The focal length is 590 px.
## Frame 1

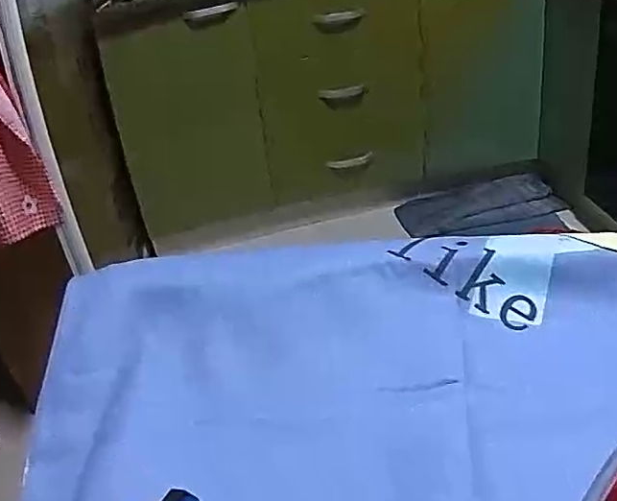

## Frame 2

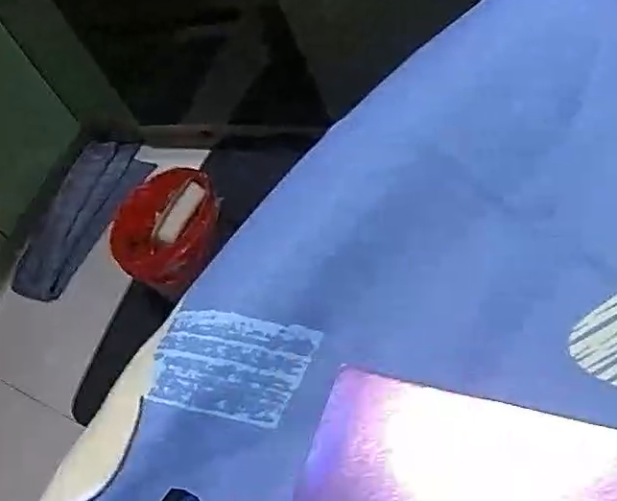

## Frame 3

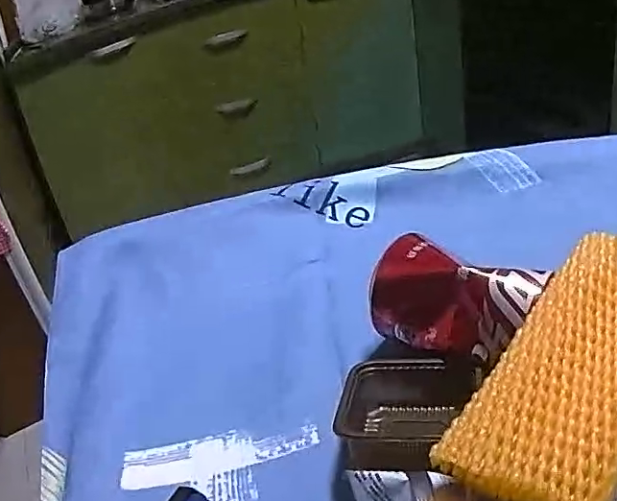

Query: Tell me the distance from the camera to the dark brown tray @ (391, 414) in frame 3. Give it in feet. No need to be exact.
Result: Approximately 1 ft
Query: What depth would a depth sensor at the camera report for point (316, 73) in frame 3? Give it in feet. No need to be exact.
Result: Approximately 6 ft
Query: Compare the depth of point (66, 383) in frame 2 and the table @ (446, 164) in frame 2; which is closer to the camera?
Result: The table @ (446, 164) in frame 2
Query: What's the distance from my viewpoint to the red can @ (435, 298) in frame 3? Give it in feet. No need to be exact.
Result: Approximately 1 ft
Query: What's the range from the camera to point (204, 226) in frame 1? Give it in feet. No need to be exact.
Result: Approximately 6 ft
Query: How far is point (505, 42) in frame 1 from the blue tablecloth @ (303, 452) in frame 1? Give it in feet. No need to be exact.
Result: Approximately 5 ft
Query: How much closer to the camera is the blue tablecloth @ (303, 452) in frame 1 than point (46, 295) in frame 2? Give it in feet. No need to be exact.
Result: 4 ft
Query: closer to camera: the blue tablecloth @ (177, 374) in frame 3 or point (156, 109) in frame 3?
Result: The blue tablecloth @ (177, 374) in frame 3
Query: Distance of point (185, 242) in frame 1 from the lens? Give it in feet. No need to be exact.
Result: Approximately 6 ft
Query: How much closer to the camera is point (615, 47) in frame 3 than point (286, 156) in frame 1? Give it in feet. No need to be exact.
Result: 2 ft
